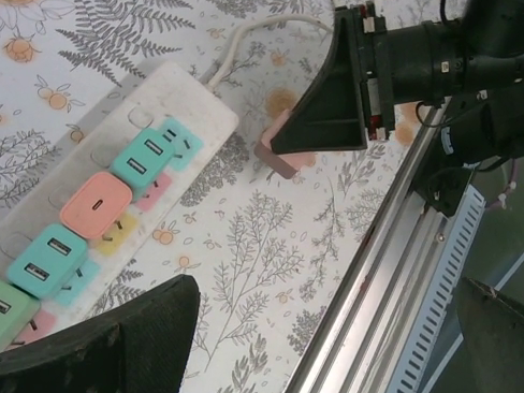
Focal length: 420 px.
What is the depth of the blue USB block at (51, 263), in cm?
23.1
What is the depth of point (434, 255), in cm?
50.1
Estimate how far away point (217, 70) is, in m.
0.399
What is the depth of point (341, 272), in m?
0.431
